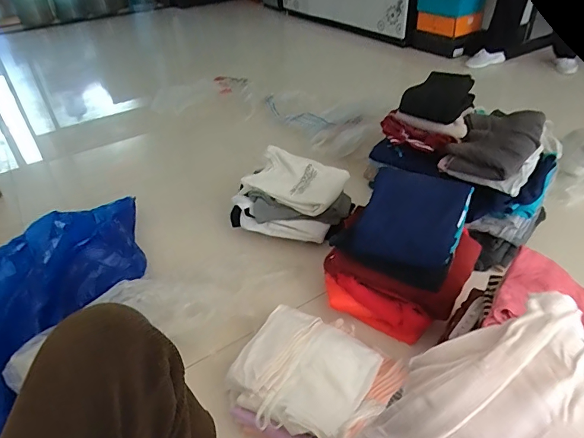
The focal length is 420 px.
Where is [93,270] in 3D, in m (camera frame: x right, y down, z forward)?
(-0.456, 0.119, 0.962)

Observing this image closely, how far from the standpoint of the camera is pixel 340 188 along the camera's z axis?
3.716ft

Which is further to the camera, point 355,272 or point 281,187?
point 281,187

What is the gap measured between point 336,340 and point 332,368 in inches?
2.34

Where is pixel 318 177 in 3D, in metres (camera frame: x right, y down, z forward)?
(0.072, -0.114, 1.143)

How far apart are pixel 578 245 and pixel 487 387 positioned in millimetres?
1135

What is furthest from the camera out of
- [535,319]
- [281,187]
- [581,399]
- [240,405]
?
[281,187]

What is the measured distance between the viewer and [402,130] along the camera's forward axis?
45.98 inches

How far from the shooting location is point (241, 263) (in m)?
1.038

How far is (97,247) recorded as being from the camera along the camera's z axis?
0.982 metres

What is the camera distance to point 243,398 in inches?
29.57

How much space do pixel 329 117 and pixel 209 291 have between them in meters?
0.948

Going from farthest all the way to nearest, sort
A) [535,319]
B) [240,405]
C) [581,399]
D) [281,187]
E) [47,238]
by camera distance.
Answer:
[281,187]
[47,238]
[240,405]
[535,319]
[581,399]

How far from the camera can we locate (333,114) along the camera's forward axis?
63.67 inches

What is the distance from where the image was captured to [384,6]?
8.559ft

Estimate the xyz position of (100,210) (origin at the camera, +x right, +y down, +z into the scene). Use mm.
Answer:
(-524, -24, 1145)

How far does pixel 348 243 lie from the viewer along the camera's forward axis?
0.876 m

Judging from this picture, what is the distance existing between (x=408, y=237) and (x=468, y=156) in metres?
0.333

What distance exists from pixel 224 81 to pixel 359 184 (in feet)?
3.146

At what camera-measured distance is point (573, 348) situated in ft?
0.660

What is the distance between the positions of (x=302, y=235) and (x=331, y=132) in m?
0.583

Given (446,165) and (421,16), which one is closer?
(446,165)

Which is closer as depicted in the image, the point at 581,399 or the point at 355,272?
the point at 581,399
